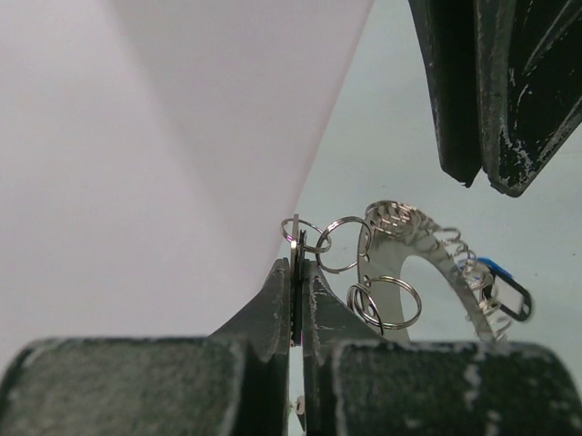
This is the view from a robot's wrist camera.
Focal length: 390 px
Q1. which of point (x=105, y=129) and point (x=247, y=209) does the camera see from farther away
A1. Point (x=247, y=209).

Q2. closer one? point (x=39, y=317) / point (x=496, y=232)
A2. Point (x=496, y=232).

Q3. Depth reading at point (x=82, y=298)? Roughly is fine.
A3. Around 25 inches.

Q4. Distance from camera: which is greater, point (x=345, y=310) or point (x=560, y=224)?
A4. Point (x=560, y=224).

